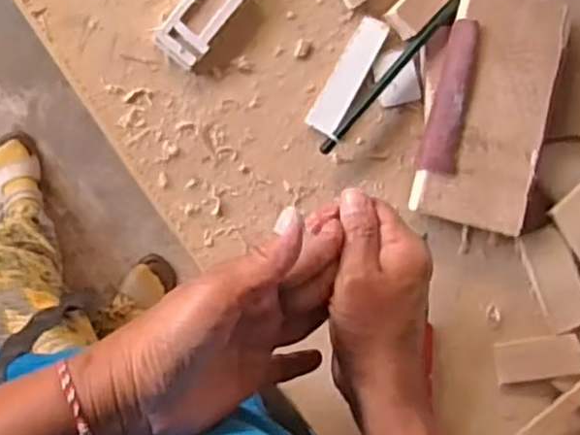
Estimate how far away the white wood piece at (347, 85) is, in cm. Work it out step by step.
Endpoints: (380, 20), (317, 132)
True span ~ 8.5 cm
Span in pixels = sqrt((380 - 317)**2 + (132 - 20)**2) = 129 px
Focal length ~ 700 px
Distance from the camera = focal length * true span / span in pixels = 700 * 8.5 / 129 = 46.1 cm
